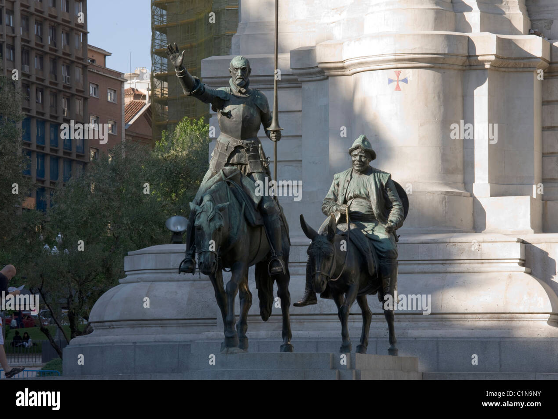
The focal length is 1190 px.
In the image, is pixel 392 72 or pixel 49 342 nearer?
pixel 392 72

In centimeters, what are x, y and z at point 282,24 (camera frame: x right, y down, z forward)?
(9, -412, 2641)

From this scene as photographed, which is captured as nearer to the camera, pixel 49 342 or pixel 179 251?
pixel 179 251

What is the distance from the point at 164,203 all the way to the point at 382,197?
30.8m

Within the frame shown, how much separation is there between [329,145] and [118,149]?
2895cm

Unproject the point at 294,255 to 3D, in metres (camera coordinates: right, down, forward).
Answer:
(0.30, 0.87, 22.66)

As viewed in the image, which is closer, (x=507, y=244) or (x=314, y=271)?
(x=314, y=271)

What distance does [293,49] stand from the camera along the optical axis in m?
25.7

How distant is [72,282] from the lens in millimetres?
42090

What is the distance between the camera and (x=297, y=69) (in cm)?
2527

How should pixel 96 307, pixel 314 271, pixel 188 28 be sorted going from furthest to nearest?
pixel 188 28, pixel 96 307, pixel 314 271

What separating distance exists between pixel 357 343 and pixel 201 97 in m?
5.55

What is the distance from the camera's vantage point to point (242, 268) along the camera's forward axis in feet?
56.3

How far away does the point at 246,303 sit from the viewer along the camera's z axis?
17.4m

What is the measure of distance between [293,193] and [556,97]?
19.4ft

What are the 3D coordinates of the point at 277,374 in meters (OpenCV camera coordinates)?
(-0.02, 2.20, 15.76)

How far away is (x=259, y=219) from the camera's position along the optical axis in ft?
57.6

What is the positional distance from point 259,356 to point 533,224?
916 centimetres

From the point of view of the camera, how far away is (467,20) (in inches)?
970

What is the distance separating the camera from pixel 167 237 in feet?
158

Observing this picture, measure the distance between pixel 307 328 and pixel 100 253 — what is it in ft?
70.3

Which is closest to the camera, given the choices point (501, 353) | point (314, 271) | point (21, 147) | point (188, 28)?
point (314, 271)

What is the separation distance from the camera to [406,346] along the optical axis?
20908 millimetres
